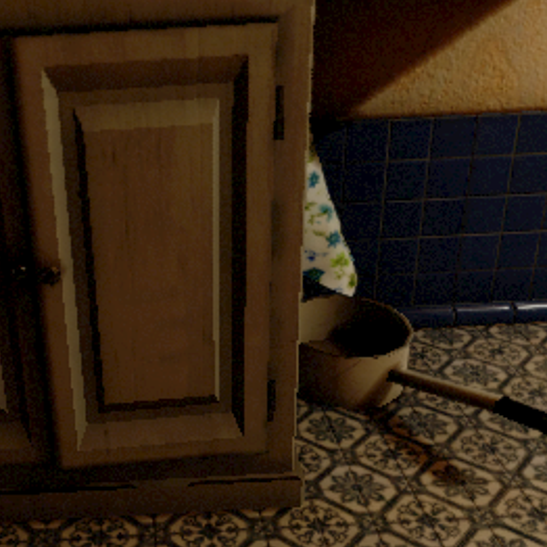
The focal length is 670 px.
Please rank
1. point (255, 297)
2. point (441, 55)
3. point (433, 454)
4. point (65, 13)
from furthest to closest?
point (441, 55), point (433, 454), point (255, 297), point (65, 13)

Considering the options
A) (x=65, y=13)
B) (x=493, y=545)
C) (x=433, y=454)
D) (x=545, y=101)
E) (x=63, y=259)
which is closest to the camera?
(x=65, y=13)

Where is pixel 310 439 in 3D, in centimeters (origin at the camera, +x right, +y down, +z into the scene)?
(5, 27, 117)

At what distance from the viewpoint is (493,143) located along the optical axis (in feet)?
4.57

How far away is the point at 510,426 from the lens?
125 centimetres

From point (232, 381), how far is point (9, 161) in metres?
0.42

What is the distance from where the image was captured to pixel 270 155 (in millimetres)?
798

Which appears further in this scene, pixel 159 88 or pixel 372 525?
pixel 372 525

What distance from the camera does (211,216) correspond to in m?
0.81

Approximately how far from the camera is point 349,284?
116 cm

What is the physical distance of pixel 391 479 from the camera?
1.11m

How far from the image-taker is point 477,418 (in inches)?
49.6

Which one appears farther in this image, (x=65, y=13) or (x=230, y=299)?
(x=230, y=299)

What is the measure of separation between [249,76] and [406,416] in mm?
723

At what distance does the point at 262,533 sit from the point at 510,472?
16.0 inches

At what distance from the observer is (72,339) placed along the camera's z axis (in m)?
0.84

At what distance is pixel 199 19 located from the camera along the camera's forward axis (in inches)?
28.3

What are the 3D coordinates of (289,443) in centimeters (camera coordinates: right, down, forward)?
(1, 24, 100)

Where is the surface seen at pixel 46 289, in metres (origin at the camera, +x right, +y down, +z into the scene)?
(-0.28, 0.02, 0.80)

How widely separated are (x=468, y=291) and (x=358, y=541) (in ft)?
2.28

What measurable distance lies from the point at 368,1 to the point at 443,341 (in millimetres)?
693

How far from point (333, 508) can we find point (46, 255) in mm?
566

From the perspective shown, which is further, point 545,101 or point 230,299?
point 545,101
